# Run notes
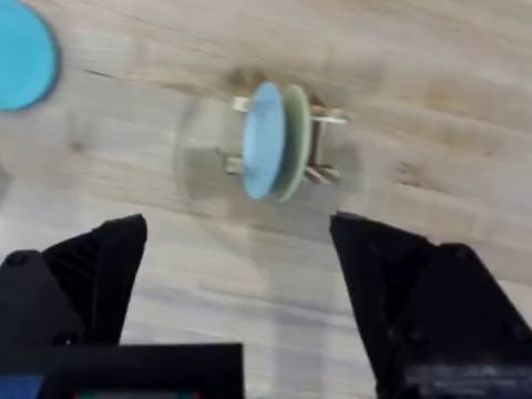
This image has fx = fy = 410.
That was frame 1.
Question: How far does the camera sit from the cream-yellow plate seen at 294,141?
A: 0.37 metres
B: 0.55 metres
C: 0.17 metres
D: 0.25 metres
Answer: A

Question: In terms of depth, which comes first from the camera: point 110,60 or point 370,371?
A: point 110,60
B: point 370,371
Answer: A

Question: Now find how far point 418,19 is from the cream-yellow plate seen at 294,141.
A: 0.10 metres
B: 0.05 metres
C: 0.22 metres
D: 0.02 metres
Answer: C

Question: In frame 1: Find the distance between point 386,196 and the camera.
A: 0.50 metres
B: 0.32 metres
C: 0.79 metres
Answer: A

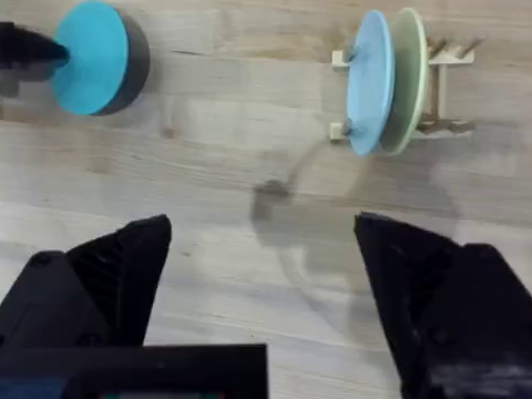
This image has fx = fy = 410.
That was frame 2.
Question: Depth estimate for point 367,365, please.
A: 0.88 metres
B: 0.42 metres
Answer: B

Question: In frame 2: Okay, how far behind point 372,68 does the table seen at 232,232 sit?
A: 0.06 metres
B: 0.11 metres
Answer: B

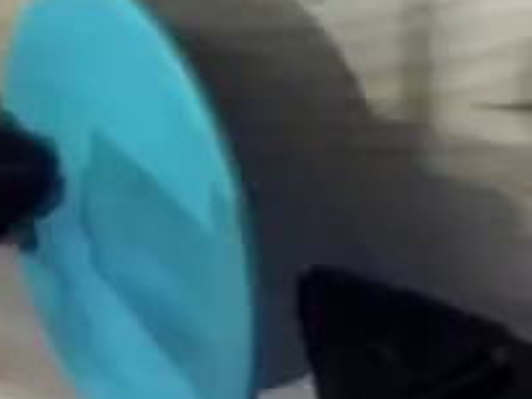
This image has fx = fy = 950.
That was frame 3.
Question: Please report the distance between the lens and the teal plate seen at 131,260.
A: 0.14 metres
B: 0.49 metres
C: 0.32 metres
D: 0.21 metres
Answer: D

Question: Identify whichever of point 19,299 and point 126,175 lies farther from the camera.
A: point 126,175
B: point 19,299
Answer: B

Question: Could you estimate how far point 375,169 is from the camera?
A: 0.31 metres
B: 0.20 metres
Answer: B

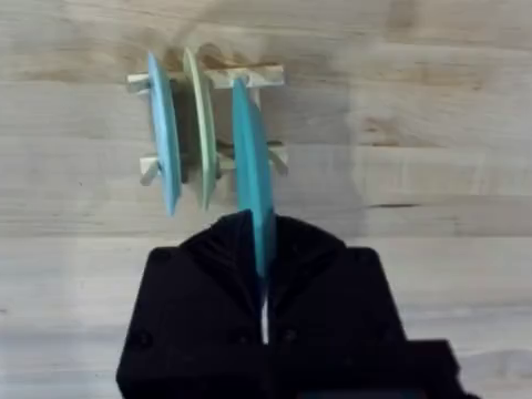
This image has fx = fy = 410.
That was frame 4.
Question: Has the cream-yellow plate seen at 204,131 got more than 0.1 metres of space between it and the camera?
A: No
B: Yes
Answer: B

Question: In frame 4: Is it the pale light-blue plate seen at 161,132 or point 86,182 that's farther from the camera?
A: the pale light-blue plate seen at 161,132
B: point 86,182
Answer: B

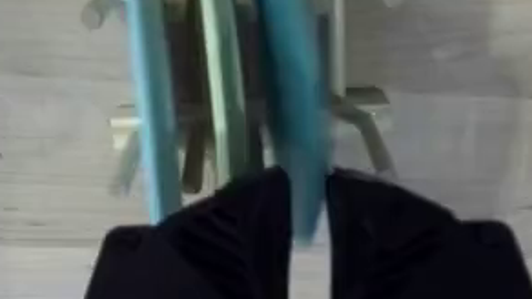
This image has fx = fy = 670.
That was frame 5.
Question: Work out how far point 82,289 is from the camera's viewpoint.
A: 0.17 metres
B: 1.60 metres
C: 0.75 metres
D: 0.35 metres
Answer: D

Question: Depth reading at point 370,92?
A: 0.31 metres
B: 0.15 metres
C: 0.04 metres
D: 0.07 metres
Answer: A

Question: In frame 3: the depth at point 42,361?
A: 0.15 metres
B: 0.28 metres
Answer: B

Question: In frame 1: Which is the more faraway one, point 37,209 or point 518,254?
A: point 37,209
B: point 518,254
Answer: B

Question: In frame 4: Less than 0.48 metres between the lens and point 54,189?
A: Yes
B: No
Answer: A

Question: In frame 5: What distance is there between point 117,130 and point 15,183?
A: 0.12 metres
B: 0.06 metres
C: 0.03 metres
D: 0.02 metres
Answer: B

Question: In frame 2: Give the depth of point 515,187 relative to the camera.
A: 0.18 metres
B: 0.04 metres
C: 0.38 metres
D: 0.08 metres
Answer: C

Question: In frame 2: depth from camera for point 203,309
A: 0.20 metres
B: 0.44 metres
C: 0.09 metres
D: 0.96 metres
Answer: B

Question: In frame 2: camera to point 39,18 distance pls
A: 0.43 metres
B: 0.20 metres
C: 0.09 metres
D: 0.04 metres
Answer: A

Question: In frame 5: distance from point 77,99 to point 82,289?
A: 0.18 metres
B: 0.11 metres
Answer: B

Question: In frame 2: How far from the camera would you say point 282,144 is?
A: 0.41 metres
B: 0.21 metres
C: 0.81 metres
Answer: A

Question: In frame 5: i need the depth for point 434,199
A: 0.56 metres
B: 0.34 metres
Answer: B

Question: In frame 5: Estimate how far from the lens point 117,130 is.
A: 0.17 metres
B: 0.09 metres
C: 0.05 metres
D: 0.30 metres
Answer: D

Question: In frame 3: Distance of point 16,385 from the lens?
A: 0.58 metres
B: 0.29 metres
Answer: B

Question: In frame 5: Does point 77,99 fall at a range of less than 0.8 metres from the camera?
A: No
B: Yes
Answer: B

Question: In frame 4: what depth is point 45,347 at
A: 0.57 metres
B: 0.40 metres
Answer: B

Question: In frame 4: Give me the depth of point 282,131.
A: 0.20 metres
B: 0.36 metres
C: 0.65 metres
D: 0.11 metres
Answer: B

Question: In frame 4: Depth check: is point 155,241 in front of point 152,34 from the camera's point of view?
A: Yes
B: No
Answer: B

